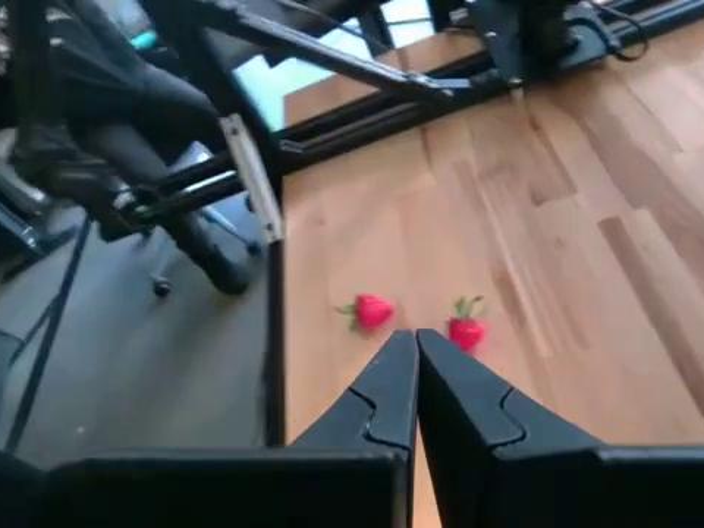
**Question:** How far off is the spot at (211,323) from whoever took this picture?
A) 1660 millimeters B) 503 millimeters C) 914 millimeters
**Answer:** A

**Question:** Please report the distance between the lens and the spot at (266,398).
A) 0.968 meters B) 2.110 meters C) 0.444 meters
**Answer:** C

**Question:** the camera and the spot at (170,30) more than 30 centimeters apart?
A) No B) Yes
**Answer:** B

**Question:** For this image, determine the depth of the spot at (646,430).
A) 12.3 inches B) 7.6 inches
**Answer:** A

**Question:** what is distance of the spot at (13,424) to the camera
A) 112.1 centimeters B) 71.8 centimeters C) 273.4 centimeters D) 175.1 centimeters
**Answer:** D

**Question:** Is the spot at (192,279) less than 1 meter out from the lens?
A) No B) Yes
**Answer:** A

